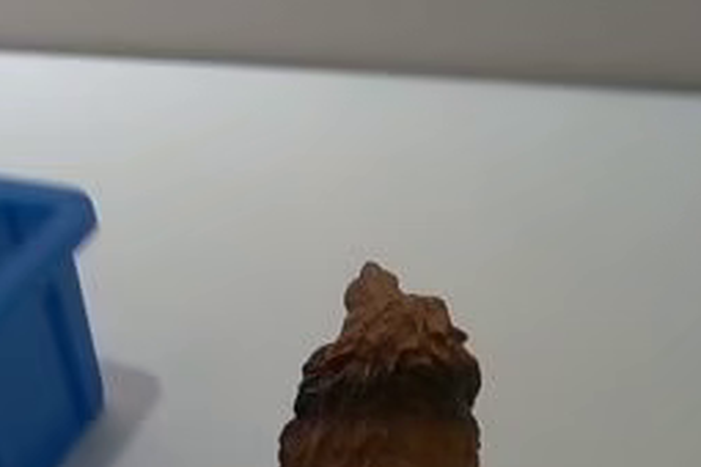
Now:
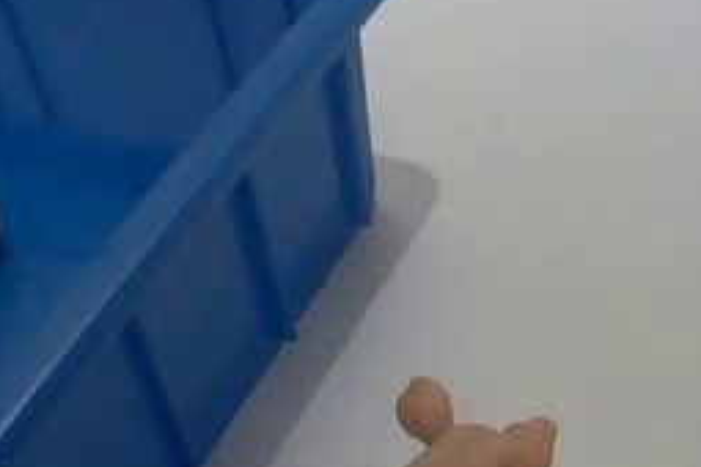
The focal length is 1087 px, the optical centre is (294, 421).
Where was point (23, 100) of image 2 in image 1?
out of view
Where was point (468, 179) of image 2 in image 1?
[185, 380]
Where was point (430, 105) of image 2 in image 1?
[158, 319]
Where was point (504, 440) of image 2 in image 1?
out of view
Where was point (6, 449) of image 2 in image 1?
out of view
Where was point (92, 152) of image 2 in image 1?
out of view
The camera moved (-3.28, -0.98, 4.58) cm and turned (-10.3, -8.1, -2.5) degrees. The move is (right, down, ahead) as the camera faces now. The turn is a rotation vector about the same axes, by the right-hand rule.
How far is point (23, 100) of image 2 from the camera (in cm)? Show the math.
In image 1: out of view, so can't triangulate
Estimated depth ≈ 34.6 cm
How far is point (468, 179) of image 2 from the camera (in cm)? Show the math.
In image 1: (185, 380)
Lens distortion: small
Corrected for the turn = (185, 380) rotated by (10.3, 8.1, 2.5) degrees = (345, 180)
Shift in x = 345 - 468 = -123 px
Pixels from centre = 345 - 294 = 51 px
Depth = (focal length · move right - pixels from centre · move ahead) / shift = (1087 · (-3.28) - 51 · 4.58) / (-123) = (-3565.36 - 233.58) / (-123) = -3798.94 / (-123) = 30.9 cm
